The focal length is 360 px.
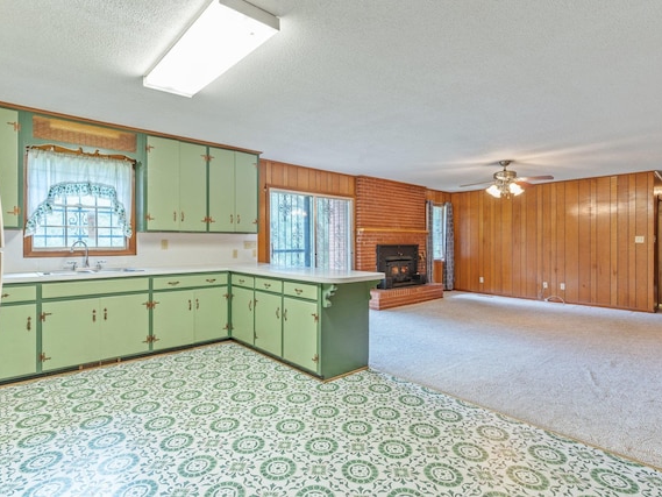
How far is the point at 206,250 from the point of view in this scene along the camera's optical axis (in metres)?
4.73

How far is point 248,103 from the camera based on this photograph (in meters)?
3.23

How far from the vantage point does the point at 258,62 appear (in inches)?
98.1

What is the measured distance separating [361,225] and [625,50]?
15.9 feet

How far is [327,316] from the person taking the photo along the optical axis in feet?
10.5

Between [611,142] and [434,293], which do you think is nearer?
[611,142]

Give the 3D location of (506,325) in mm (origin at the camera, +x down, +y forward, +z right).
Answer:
(1110, 5254, 2540)

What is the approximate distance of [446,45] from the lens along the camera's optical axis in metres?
2.26

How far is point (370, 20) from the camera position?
6.63 ft

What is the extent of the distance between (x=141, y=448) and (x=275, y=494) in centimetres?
91

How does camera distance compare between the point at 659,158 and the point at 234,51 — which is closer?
the point at 234,51

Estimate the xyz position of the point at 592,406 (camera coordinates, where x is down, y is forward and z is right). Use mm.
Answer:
(1170, 2688, 1936)

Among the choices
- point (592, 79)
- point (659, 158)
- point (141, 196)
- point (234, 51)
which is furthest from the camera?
point (659, 158)

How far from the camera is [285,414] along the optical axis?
2537 mm

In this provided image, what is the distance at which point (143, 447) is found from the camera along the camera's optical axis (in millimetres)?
2123

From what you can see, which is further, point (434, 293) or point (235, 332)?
point (434, 293)

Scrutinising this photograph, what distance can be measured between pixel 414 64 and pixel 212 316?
3.27m

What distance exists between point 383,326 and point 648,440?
321 centimetres

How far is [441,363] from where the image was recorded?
3.62 metres

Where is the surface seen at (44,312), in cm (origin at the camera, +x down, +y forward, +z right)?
(55, 314, -248)

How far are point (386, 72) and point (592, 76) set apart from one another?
149cm

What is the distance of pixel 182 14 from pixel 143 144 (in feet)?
7.82

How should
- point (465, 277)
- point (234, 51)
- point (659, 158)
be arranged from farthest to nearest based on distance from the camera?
point (465, 277) > point (659, 158) > point (234, 51)
